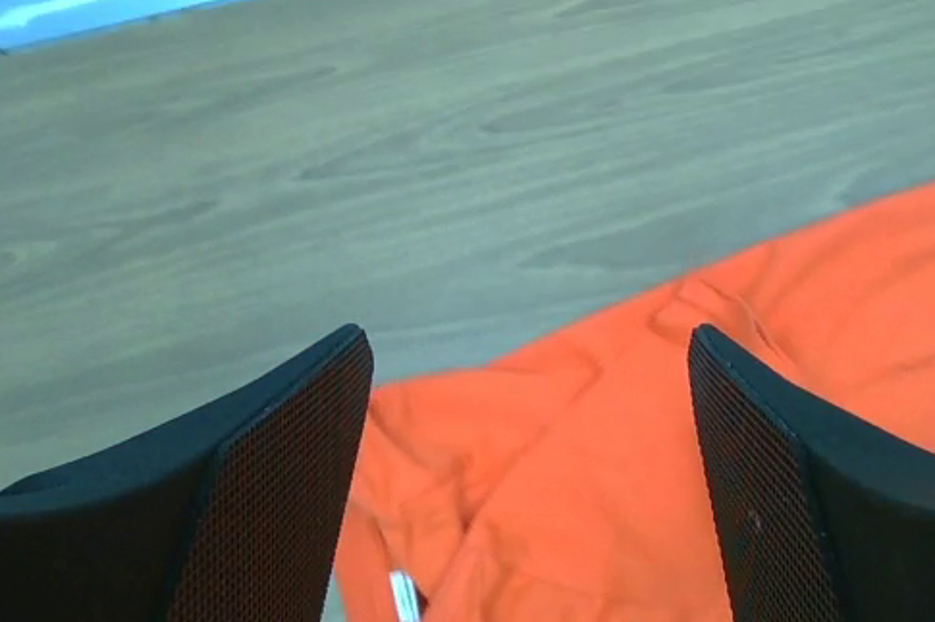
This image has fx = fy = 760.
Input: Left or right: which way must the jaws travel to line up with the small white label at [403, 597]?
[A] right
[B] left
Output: [B]
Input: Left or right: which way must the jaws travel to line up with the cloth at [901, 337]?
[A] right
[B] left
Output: [A]
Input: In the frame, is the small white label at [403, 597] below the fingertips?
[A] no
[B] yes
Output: [B]
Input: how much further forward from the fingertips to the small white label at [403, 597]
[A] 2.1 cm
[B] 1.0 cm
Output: [A]
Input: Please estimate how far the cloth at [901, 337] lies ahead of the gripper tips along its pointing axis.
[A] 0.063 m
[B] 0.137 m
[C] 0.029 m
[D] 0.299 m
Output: [B]
